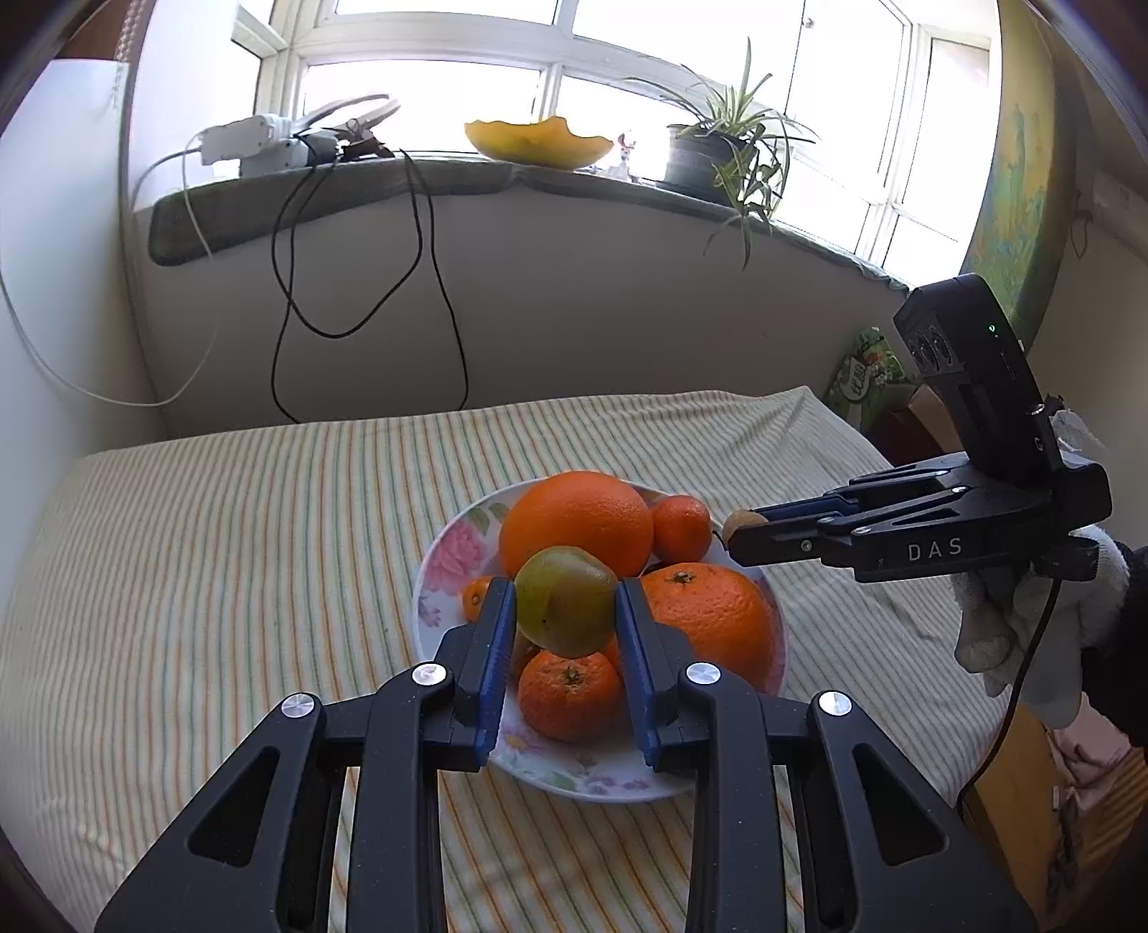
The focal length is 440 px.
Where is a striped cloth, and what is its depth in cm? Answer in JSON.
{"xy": [197, 581], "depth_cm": 18.1}
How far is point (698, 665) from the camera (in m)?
0.078
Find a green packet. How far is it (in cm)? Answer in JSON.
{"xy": [870, 383], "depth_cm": 70.3}
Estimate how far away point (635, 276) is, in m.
0.513
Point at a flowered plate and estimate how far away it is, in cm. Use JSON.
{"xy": [603, 769], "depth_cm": 13.7}
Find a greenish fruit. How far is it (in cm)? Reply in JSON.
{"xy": [564, 588], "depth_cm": 11.4}
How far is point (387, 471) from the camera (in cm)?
27.6
